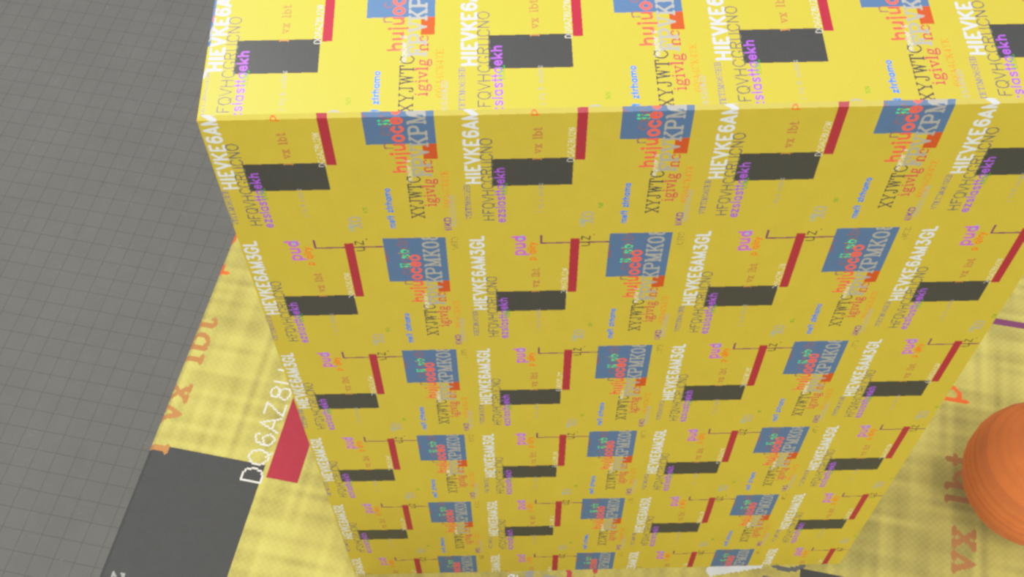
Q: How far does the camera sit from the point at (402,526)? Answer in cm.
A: It's about 44.2 cm away.
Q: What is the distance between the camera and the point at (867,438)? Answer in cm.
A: I'd say 38.7 cm.
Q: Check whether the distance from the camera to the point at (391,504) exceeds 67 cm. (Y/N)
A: N
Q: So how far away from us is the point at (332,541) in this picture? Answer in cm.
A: Close to 49.3 cm.
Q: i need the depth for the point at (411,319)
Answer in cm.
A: About 31.9 cm from the camera.
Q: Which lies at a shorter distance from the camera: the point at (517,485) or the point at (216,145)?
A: I'd say the point at (216,145).
